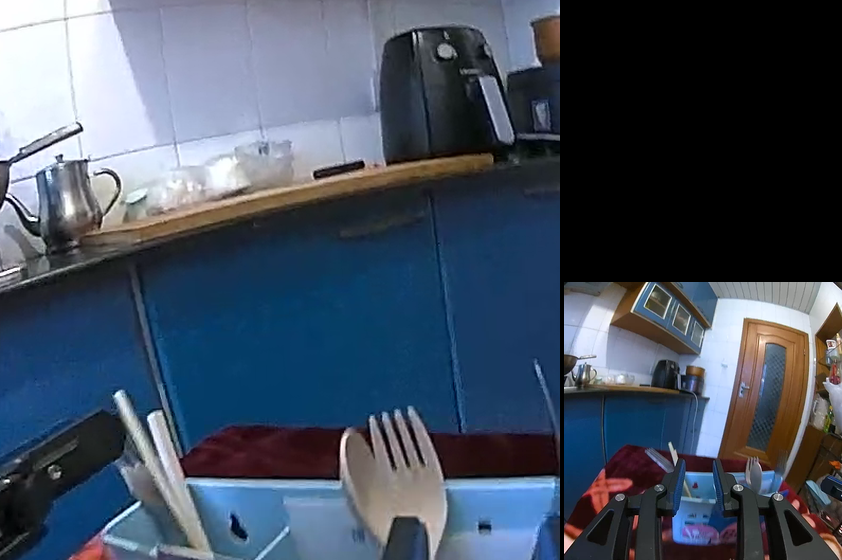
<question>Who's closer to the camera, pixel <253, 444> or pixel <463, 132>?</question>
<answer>pixel <253, 444></answer>
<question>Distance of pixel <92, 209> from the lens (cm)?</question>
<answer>115.1 centimetres</answer>
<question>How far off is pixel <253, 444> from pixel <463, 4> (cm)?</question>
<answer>145.9 centimetres</answer>
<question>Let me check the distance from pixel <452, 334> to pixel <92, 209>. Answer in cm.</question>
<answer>67.8 centimetres</answer>
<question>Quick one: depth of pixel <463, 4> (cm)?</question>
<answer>162.0 centimetres</answer>
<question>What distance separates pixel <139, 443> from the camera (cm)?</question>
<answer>29.8 centimetres</answer>
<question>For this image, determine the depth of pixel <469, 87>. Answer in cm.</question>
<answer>121.3 centimetres</answer>
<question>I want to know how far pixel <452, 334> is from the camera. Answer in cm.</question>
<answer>102.2 centimetres</answer>
